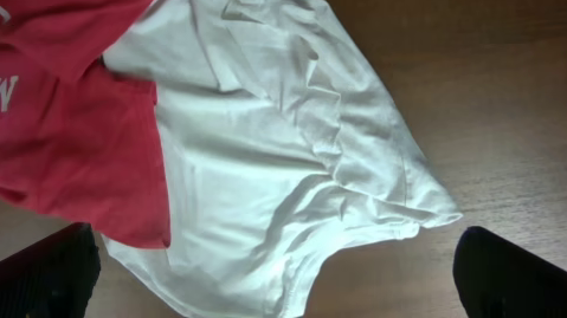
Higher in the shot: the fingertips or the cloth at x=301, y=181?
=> the cloth at x=301, y=181
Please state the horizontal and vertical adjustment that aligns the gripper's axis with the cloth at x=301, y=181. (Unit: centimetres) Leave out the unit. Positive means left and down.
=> -2.3, 15.8
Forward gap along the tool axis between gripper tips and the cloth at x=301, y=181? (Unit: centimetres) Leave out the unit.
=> 24.5
